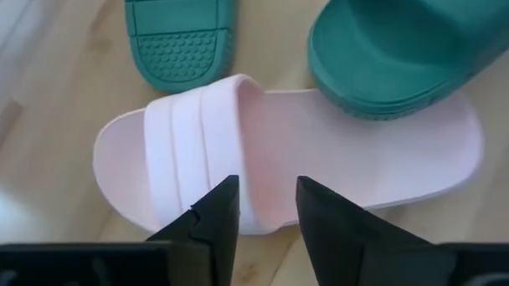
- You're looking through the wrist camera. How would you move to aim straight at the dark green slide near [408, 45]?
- 9.1 cm right, 5.3 cm up
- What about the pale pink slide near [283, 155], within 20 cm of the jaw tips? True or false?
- true
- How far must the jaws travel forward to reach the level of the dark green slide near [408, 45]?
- 7.9 cm
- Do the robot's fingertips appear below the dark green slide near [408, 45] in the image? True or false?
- true
